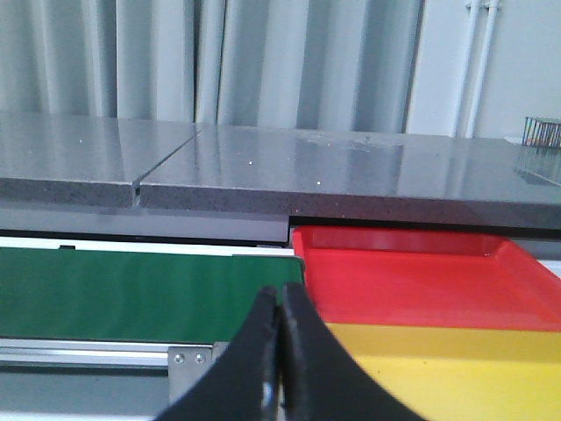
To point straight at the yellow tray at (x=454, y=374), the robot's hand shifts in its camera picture down.
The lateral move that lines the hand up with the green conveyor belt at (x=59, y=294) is 20 cm left.
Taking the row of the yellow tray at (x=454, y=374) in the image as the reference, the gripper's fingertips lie above it.
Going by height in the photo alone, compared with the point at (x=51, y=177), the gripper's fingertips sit lower.
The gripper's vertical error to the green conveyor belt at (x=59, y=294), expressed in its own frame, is 14 cm down.
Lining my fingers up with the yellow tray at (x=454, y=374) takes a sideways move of 16 cm right.
